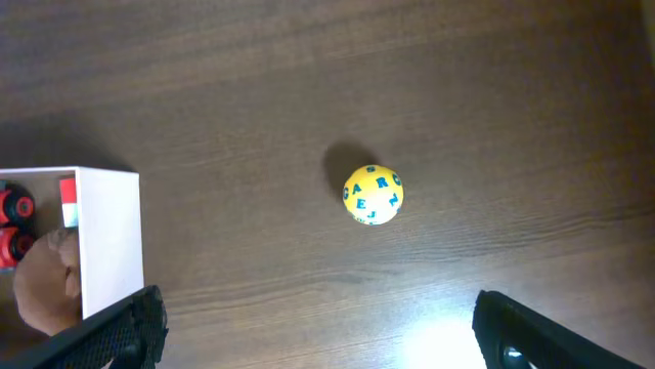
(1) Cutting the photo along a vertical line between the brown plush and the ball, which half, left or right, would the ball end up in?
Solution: right
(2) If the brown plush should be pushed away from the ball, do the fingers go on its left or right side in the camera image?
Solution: right
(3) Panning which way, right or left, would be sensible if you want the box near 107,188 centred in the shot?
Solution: left
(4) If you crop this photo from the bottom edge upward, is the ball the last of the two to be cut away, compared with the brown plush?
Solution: yes
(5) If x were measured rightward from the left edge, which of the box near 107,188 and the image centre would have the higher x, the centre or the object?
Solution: the centre
